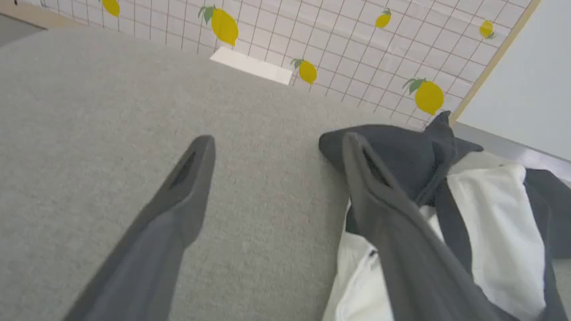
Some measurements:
Pixel (x=294, y=212) nearer to the lens than the garment at pixel (x=501, y=241)? Answer in JSON. -> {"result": false}
Depth estimate for pixel (x=11, y=279), please. (Unit: cm) Answer in JSON. -> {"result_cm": 16.9}
Checking: how far is pixel (x=140, y=17) from my camera right now? (Unit: cm) Answer in JSON. -> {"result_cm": 84.8}
For my depth test, please say which of pixel (x=324, y=302) and pixel (x=11, y=289) is the farther object. Answer in JSON. -> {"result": "pixel (x=324, y=302)"}
I want to know how far pixel (x=1, y=140) is from the camera. (Unit: cm) Answer in JSON. -> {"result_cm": 22.4}
the depth at pixel (x=7, y=175)? (Unit: cm) Answer in JSON. -> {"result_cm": 20.7}
